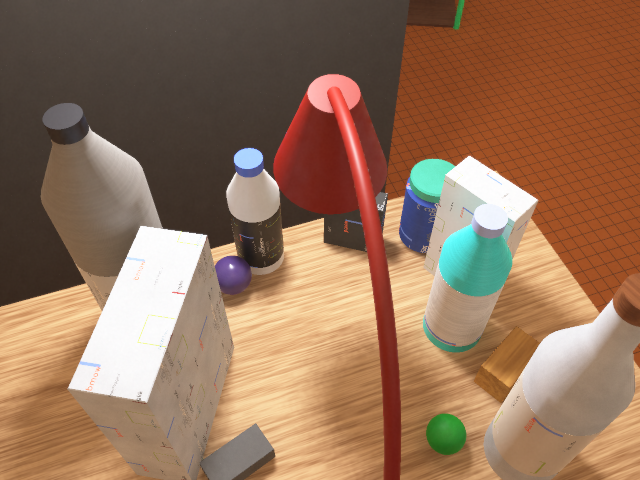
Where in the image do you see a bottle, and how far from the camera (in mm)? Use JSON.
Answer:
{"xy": [255, 213], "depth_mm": 658}

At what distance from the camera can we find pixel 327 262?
0.764 m

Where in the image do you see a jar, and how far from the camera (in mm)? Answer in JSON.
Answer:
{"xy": [422, 202], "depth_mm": 698}

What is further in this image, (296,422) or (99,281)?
(296,422)

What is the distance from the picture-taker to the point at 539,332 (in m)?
0.705

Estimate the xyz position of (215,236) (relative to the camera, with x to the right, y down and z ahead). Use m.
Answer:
(-0.222, -0.007, 1.296)

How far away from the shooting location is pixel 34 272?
46.97 inches

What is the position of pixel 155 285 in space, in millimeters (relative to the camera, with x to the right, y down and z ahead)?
(-133, 37, 493)

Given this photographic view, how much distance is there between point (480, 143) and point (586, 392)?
1.468 metres

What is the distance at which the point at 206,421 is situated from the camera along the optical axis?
2.008ft

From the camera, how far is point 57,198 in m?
0.498

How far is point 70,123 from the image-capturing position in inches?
18.18

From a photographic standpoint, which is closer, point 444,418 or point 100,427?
point 100,427

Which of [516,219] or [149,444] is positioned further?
[516,219]

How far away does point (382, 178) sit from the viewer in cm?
52.3

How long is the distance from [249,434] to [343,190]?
10.80 inches

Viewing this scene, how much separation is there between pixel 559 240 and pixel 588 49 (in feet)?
2.868

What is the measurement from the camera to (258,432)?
2.002 feet

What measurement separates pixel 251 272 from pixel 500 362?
0.978ft
